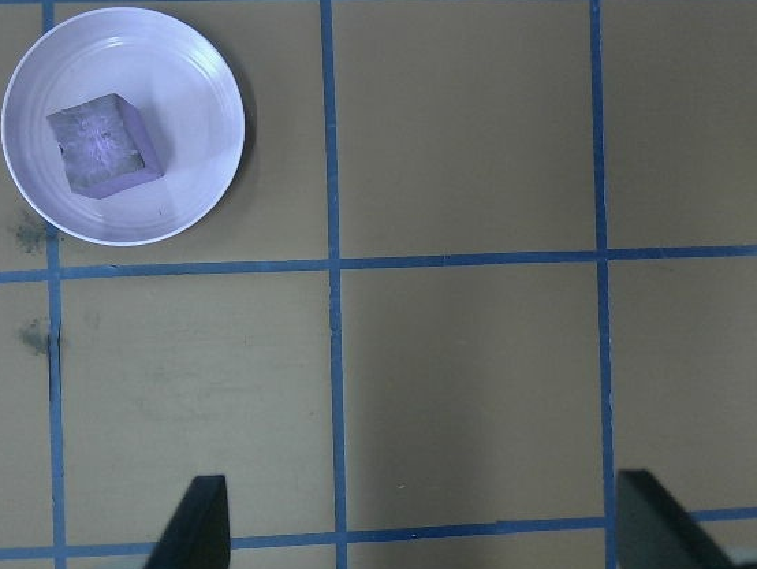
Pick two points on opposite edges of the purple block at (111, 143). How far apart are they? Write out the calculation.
Physical span ≈ 6.8 cm
Edge pixels: (62, 160), (145, 132)
Span in the image = √((145 - 62)² + (160 - 132)²) = 88 px
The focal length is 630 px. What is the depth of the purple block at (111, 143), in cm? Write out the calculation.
Distance = focal length × physical span / span in the image = 630 × 6.8 / 88 = 48.7 cm
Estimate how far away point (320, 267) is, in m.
0.554
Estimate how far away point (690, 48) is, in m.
0.574
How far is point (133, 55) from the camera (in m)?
0.545
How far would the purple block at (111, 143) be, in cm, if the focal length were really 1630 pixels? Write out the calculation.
Distance = focal length × physical span / span in the image = 1630 × 6.8 / 88 = 126.0 cm
